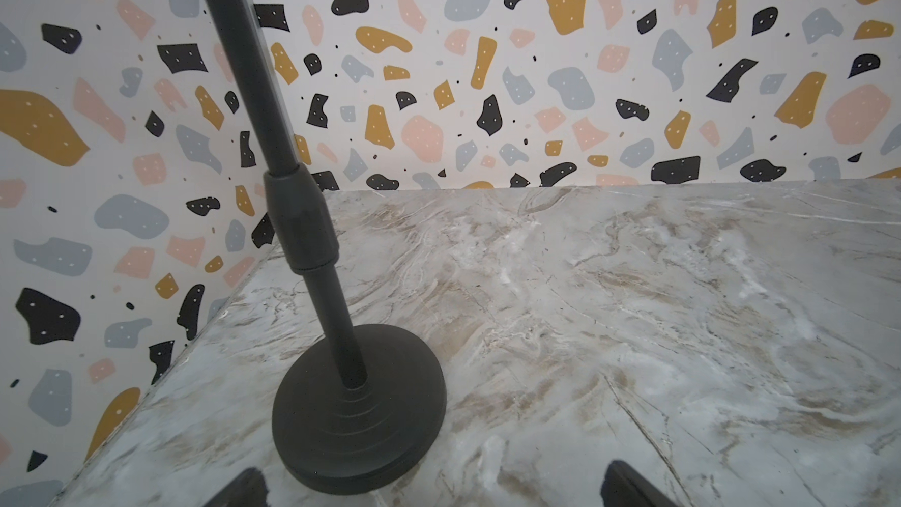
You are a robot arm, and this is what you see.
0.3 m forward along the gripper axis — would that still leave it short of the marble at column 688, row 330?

No

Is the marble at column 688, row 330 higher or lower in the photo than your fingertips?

Higher

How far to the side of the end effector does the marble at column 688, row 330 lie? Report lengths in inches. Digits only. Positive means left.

-7.7

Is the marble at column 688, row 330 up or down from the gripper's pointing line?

down

